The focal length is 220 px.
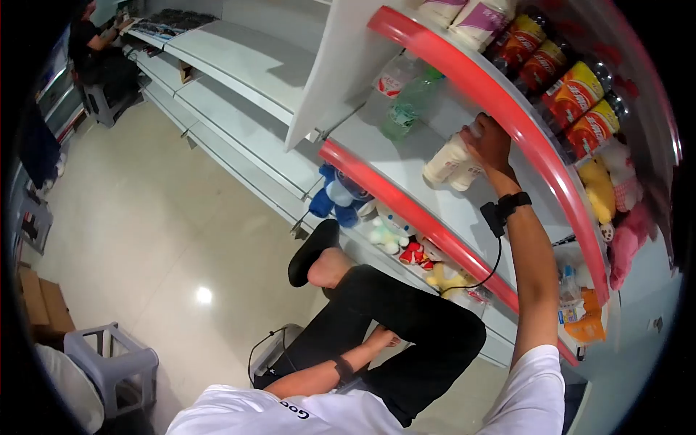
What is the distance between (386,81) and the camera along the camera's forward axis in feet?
1.367

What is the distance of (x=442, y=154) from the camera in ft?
1.376

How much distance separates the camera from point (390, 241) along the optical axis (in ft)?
2.302

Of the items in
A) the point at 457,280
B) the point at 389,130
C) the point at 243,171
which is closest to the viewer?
the point at 389,130

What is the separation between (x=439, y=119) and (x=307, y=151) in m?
0.465

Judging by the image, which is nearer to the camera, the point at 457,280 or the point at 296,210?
the point at 457,280

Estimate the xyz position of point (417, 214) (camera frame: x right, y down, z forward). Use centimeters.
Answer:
(15.9, -0.6, 49.3)

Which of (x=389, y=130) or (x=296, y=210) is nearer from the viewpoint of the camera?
(x=389, y=130)

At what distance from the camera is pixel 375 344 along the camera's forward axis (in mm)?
459

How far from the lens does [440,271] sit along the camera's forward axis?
717 mm

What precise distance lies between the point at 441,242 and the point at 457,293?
37.6 cm

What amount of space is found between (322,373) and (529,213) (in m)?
0.494

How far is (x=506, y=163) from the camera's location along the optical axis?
0.342 m

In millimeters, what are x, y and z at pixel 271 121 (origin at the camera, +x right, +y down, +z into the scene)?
(-306, -378, 790)

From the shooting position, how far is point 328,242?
63.3 centimetres

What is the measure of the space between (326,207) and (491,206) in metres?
0.500

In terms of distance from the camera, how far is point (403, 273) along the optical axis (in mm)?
757

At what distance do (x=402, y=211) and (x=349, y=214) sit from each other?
266mm

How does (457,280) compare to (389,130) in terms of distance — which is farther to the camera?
(457,280)

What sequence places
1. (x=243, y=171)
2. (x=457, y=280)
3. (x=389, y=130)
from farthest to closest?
(x=243, y=171) > (x=457, y=280) > (x=389, y=130)

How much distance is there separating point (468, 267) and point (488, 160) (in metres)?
0.287

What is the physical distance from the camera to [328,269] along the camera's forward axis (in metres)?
0.541

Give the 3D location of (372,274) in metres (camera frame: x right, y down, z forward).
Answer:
(0.066, 0.157, 0.595)
